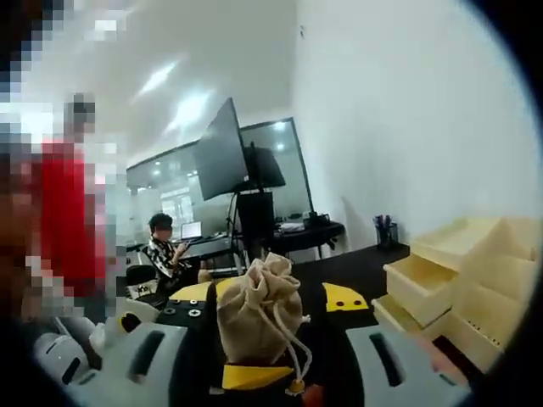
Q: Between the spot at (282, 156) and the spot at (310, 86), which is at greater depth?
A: spot at (282, 156)
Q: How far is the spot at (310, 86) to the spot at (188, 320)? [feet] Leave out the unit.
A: 5.7
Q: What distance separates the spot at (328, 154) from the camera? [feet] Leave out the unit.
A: 4.6
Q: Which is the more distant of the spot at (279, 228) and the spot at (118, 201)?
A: spot at (118, 201)
